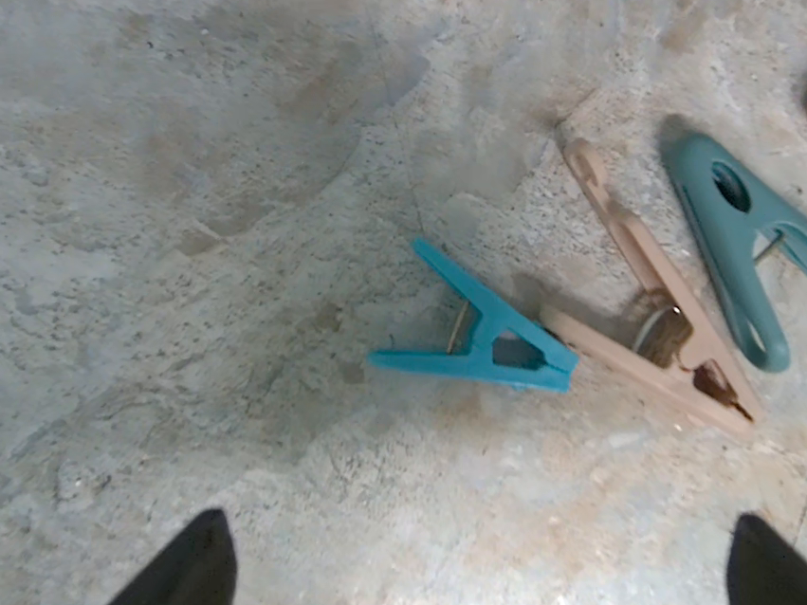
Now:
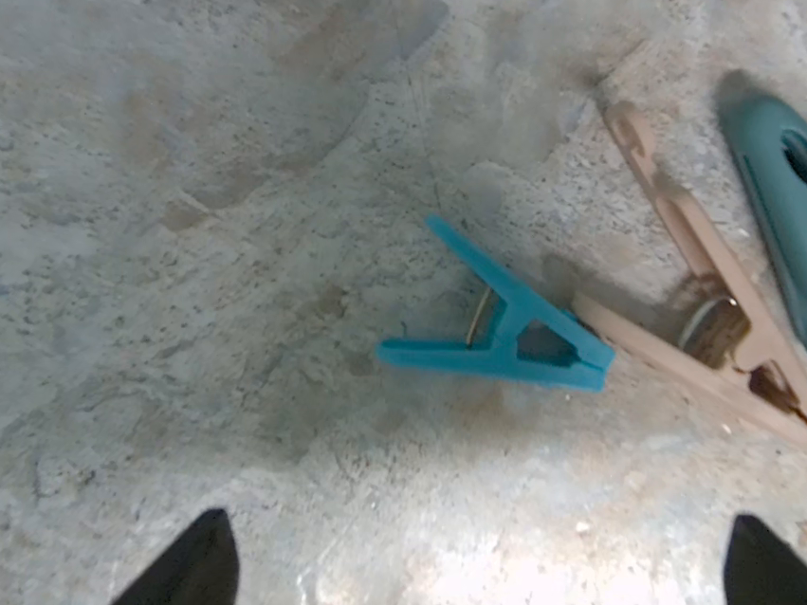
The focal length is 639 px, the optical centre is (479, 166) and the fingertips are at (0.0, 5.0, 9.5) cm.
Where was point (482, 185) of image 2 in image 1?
[459, 213]
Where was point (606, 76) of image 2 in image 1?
[564, 119]
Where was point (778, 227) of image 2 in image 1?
[713, 246]
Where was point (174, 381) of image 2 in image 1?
[185, 391]
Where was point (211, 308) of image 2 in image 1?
[221, 324]
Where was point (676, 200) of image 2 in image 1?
[627, 224]
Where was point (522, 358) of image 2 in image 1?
[496, 363]
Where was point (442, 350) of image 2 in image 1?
[426, 357]
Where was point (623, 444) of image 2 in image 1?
[587, 442]
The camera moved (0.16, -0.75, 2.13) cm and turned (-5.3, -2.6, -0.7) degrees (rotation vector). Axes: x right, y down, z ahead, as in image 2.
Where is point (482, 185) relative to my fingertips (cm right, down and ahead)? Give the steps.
Match in image 1: (459, 213)
Lens distortion: small
With the camera's turn undone = (459, 213) rotated by (5.3, 2.6, 0.7) degrees = (488, 154)
Disparity in y = 154 - 185 = -31 px
Pixels from centre = 154 - 166 = -12 px
Depth = (focal length × move down - pixels from centre × move ahead) / disparity = (639 × (-0.75) - (-12) × 2.13) / (-31) = (-479.25 - (-25.56)) / (-31) = -453.69 / (-31) = 14.6 cm
Right of the camera = (x - centre x) × depth / focal length = (482 - 479) × 14.6 / 639 = 0.1 cm
Down from the camera = (y - centre y) × depth / focal length = (185 - 166) × 14.6 / 639 = 0.4 cm
Offset = (right, down, depth) - fingertips = (0.1, 0.4, 14.6) - (0.0, 5.0, 9.5) = (0.1, -4.6, 5.1) cm
Would closing now pinch that exact spot? no
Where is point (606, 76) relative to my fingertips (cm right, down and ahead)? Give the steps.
Match in image 1: (564, 119)
Lens distortion: small, but non-square pixels can throw off triangulation
Depth ≈ 14.2 cm
Right of the camera = (x - centre x) × depth / focal length = (606 - 479) × 14.2 / 639 = 2.8 cm
Down from the camera = (y - centre y) × depth / focal length = (76 - 166) × 14.2 / 639 = -2.0 cm
Offset = (right, down, depth) - fingertips = (2.8, -2.0, 14.2) - (0.0, 5.0, 9.5) = (2.8, -7.0, 4.7) cm
Would closing now pinch that exact spot? no
